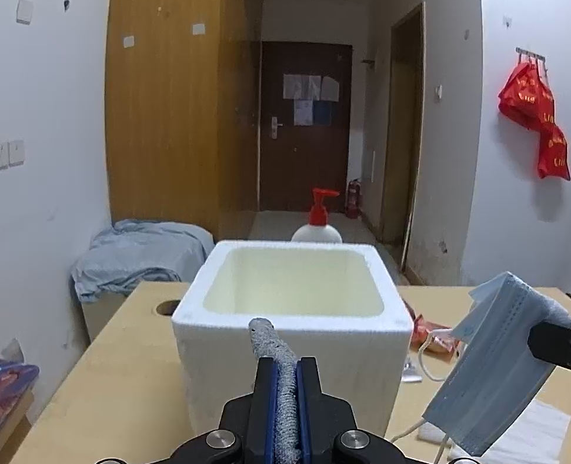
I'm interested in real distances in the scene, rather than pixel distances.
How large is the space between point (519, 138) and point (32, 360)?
2393 mm

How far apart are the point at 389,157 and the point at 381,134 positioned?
0.344m

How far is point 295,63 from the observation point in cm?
390.0

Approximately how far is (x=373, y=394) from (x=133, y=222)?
1.749 meters

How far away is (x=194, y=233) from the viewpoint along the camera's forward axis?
5.567 ft

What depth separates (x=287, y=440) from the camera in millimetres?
86

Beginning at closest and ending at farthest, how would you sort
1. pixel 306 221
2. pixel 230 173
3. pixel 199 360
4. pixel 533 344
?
1. pixel 533 344
2. pixel 199 360
3. pixel 230 173
4. pixel 306 221

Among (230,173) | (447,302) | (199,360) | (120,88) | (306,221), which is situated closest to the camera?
(199,360)

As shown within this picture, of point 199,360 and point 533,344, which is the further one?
point 199,360

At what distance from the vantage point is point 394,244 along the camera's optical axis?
318.9cm

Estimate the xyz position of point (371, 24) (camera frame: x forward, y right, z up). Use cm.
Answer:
(352.5, 95.6, 236.6)

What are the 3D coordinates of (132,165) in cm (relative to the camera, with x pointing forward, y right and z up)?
(170.8, -77.0, 35.2)

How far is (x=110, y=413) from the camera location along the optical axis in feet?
1.104

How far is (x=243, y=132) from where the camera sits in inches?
105.89

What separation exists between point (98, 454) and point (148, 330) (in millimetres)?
246

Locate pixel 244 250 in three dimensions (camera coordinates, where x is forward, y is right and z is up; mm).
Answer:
(392, -44, -20)

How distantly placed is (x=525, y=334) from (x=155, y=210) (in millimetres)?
1822

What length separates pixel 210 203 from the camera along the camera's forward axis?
1.770 meters

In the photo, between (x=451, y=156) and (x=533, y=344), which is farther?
(x=451, y=156)

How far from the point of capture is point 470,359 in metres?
0.155

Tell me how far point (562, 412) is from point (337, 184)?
4056 millimetres

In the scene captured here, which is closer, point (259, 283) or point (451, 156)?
point (259, 283)

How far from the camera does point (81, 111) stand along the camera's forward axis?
1395 millimetres
